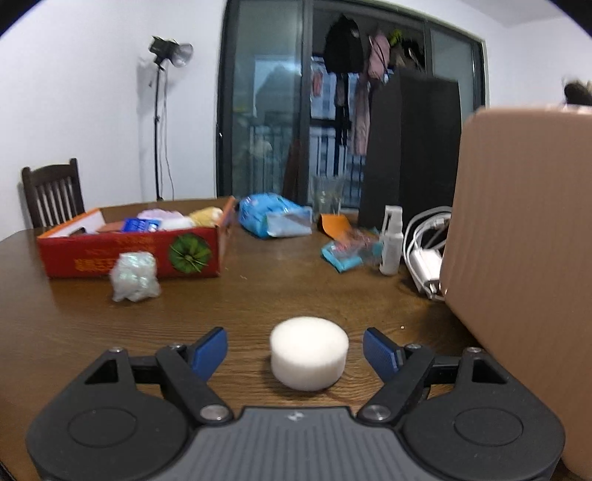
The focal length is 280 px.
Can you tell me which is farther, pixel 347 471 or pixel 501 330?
pixel 501 330

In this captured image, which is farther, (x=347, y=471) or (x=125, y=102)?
(x=125, y=102)

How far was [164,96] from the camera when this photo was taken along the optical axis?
149.1cm

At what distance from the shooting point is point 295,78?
5.758ft

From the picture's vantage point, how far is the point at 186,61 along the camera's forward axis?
133.4 cm

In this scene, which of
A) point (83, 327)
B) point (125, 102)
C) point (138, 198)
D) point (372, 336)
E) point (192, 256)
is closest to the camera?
point (372, 336)

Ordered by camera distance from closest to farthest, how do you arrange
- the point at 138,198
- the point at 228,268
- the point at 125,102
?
the point at 228,268 → the point at 125,102 → the point at 138,198

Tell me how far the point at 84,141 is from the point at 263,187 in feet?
4.631

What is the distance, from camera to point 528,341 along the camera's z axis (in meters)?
0.150

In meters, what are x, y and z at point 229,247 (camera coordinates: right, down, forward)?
(-0.118, -0.035, 0.472)

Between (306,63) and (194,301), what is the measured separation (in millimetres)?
2098

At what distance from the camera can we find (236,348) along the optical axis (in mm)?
237

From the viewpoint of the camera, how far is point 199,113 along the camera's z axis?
1653 mm

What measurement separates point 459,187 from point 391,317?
0.162 m

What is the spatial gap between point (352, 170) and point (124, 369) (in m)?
3.822

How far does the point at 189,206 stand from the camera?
53.6 centimetres

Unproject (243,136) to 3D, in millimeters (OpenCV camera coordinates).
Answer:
(-409, -998, 1912)

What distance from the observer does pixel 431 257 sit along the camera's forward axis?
346mm

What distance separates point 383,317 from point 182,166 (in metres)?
1.910

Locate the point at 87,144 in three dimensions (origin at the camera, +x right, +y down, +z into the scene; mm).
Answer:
(-1124, -660, 1042)

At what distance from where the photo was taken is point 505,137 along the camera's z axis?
0.166 metres

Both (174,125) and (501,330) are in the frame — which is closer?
(501,330)

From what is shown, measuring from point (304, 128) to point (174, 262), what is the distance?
1845 millimetres
